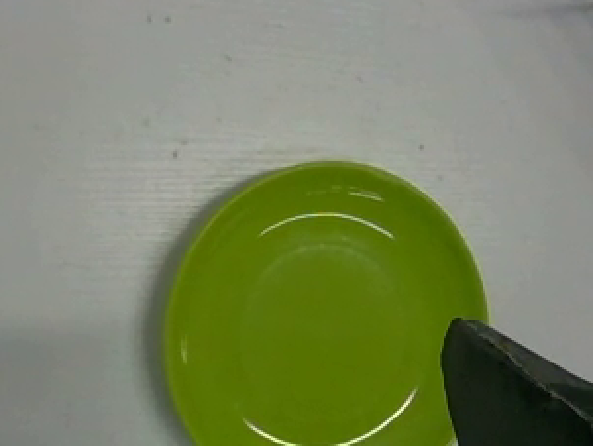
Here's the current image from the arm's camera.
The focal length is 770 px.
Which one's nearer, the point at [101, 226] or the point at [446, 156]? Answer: The point at [101, 226]
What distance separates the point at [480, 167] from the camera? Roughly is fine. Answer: 371 mm
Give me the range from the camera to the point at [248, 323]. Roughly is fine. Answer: 323 mm
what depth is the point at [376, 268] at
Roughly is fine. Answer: 342 mm
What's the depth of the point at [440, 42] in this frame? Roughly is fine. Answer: 367 mm
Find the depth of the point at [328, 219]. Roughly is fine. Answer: 336 mm
